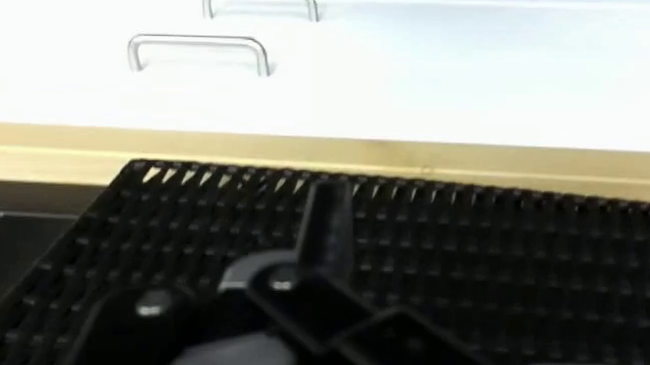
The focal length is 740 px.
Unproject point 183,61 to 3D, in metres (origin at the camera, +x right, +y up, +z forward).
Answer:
(-0.115, 0.100, 0.618)

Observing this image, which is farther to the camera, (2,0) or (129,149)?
(2,0)

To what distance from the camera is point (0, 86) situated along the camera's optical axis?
0.600 m

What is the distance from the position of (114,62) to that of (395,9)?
0.264 meters

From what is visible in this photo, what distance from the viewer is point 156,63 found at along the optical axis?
0.615m

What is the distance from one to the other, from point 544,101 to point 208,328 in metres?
0.434

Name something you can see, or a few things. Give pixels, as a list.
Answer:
- basket (539, 265)

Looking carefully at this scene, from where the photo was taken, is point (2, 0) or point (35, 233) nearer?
point (35, 233)

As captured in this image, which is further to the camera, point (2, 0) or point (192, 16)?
point (2, 0)

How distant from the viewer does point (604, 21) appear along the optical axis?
2.120 ft

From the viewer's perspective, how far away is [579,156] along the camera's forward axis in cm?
43.7

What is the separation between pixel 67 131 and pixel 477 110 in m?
0.277

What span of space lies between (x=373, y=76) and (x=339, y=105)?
0.195 feet

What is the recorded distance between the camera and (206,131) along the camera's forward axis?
497 mm

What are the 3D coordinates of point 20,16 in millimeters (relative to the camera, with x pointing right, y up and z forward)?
(-297, 165, 760)

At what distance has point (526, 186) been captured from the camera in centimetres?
44.2

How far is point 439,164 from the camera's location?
0.452 meters

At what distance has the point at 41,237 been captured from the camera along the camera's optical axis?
488 millimetres
